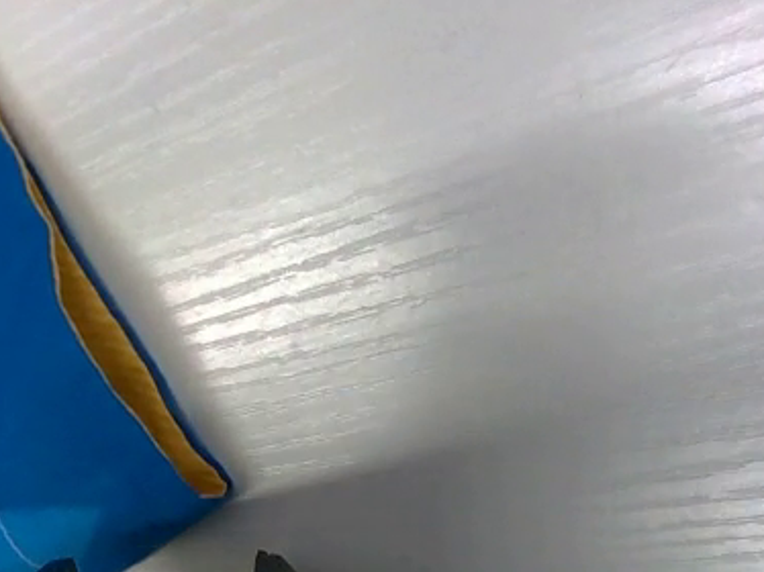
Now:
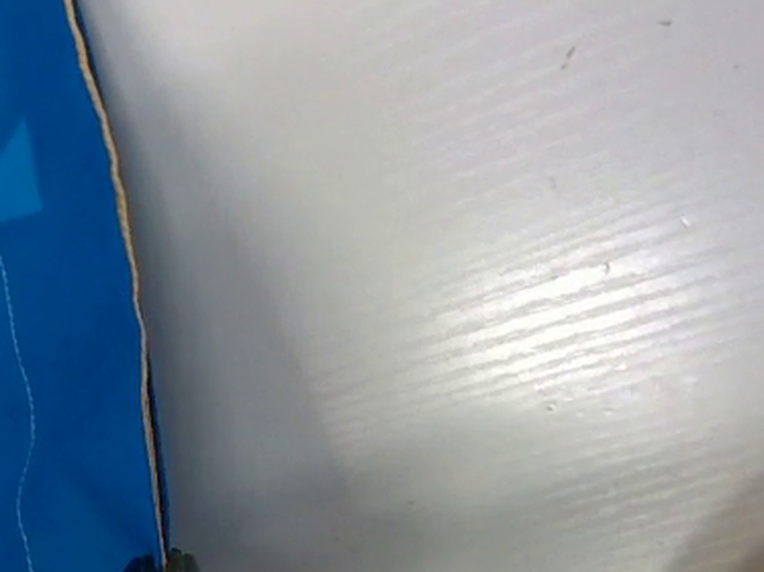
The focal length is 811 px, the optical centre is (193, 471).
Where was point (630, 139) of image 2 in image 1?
out of view
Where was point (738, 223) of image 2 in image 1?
out of view
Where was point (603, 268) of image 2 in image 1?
out of view
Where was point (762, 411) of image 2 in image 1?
out of view
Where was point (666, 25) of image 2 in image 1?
out of view
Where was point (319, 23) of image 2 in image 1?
out of view
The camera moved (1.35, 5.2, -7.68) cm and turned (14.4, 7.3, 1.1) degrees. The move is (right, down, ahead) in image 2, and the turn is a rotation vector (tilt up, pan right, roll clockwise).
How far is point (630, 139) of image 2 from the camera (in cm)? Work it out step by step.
Match in image 1: out of view, so can't triangulate
Estimated depth ≈ 17.9 cm
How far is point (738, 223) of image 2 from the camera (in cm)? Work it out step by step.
Match in image 1: out of view, so can't triangulate
Estimated depth ≈ 17.3 cm
